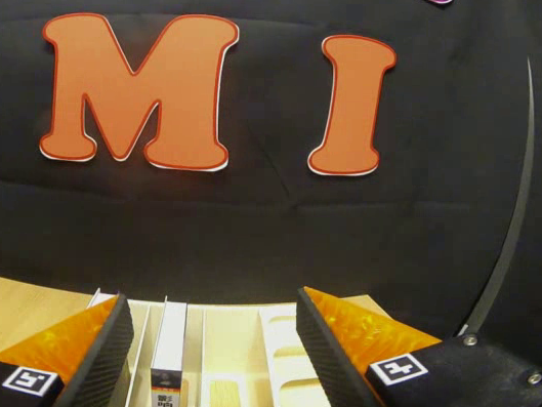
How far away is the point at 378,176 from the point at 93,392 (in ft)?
2.224

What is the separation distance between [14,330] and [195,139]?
0.577m

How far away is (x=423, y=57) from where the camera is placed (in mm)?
608

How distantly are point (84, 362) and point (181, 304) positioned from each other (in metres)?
0.341

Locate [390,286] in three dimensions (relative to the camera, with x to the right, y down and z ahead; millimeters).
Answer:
(331, 261, 832)

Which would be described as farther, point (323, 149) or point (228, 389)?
point (323, 149)

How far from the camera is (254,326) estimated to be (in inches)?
19.39

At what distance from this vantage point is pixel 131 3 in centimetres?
44.0

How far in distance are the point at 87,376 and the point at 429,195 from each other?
79.9cm

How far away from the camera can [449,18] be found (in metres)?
0.591

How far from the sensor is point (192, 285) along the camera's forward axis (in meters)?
0.699

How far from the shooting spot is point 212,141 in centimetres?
56.7

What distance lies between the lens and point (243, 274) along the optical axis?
71.1 cm

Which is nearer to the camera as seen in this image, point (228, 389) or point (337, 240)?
point (228, 389)

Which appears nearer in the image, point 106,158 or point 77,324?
point 77,324

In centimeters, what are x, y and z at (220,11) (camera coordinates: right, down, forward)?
(-7.4, -38.0, 48.3)

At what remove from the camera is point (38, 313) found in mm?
550
